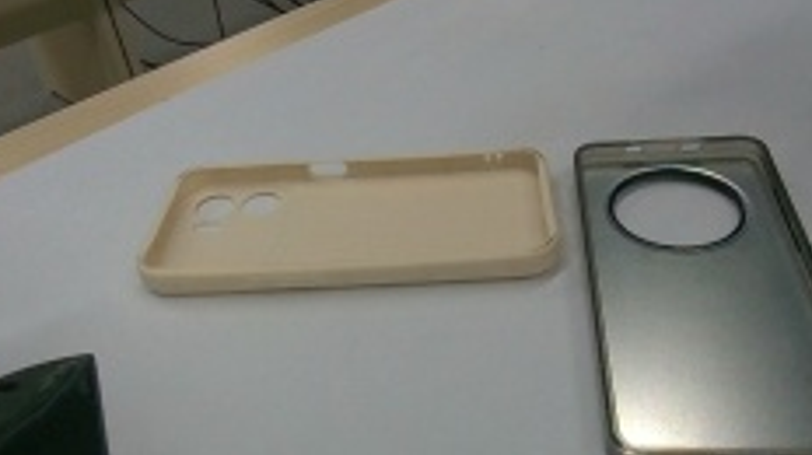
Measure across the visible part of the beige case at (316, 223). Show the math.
Physical size: about 16.8 cm
Endpoints: (157, 232), (552, 212)
Apparent size = sqrt((552 - 157)^2 + (232 - 212)^2) = 396 px
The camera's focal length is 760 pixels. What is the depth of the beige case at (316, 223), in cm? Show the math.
Distance from the camera = focal length * physical size / apparent size = 760 * 16.8 / 396 = 32.2 cm
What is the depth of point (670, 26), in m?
0.446
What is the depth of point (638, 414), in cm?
23.5
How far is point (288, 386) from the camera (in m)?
0.258
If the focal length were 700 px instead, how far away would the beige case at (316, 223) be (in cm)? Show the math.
Distance from the camera = focal length * physical size / apparent size = 700 * 16.8 / 396 = 29.7 cm
